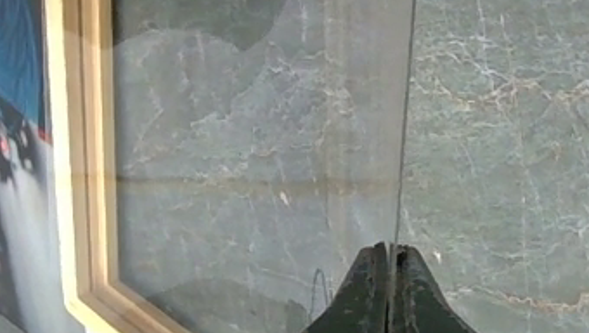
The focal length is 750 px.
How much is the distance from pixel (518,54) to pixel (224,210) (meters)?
0.158 meters.
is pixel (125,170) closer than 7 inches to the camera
No.
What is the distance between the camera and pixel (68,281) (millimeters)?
391 millimeters.
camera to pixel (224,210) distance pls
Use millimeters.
319 millimeters.
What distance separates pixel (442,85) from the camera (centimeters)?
22.0 centimeters.
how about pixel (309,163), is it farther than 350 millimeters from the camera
No.
